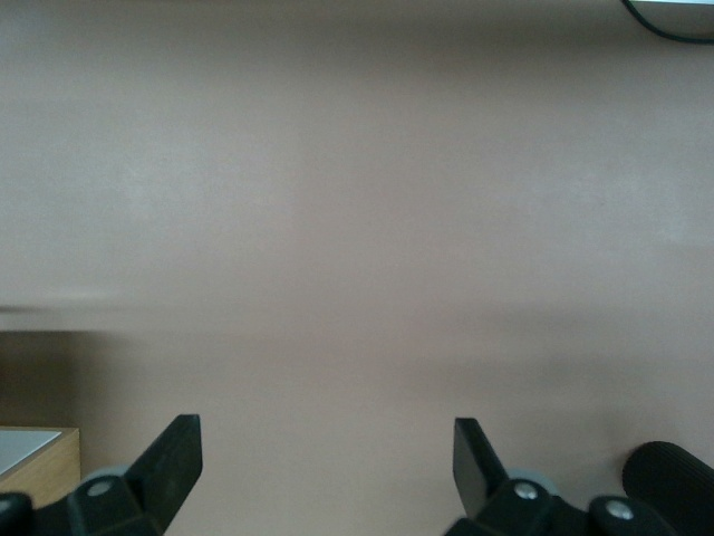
(1) Say whether the spot at pixel (642, 441) is located less than 97 centimeters from the camera that shot this.
Solution: Yes.
(2) What is the distance between the camera and the spot at pixel (479, 249) (centimeters)? Roughly is fine.
Solution: 53
(3) What's the range from the camera to the spot at pixel (237, 459) (centimeters)? Roughly is fine.
Solution: 55
(4) Tell me the distance from the camera to the spot at pixel (563, 471). Report lengths in centimeters. Roughly is fine.
Solution: 56
(5) please estimate depth for the spot at pixel (532, 89)
Report lengths in centimeters. Roughly is fine.
Solution: 52
(6) How distant is the spot at pixel (532, 89) from the spot at pixel (642, 441) (centimeters)? Roughly is fine.
Solution: 47
